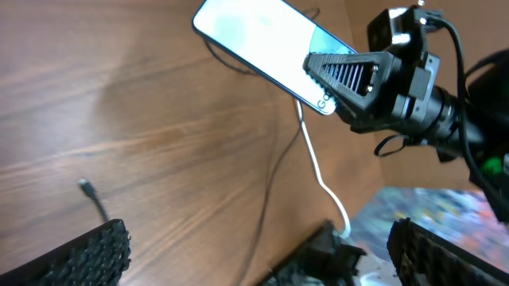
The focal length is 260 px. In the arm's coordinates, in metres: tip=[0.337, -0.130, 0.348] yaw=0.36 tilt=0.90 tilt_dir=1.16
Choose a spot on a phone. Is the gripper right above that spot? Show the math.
Phone: at (258, 28)
Going straight down, the gripper lands at: (86, 192)
Offset right in the image ~ 0.087 m
Offset up in the image ~ 0.162 m
Image right, in the arm's axes = (cos(yaw), sin(yaw)) = (cos(0.36), sin(0.36)) = (0.936, 0.352)
Image up, in the arm's axes = (-sin(yaw), cos(yaw)) = (-0.352, 0.936)
Move = offset right * image right + offset up * image up = 0.087 * (0.936, 0.352) + 0.162 * (-0.352, 0.936) = (0.024, 0.182) m
New position = tip + move = (0.337, -0.130) + (0.024, 0.182) = (0.361, 0.052) m
Length of the move = sqrt(0.024**2 + 0.182**2) = 0.184 m
Lined up (within 0.02 m)? 0.184 >= 0.02, so no
